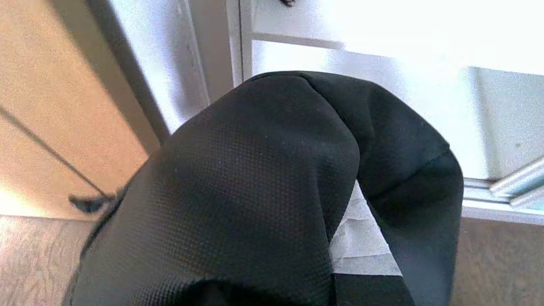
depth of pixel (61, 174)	20.3 inches
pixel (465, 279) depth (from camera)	35.5 inches
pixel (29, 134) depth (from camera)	16.5 inches
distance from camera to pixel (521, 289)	35.3 inches
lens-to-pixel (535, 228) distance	39.0 inches
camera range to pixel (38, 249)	34.4 inches
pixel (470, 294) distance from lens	34.7 inches
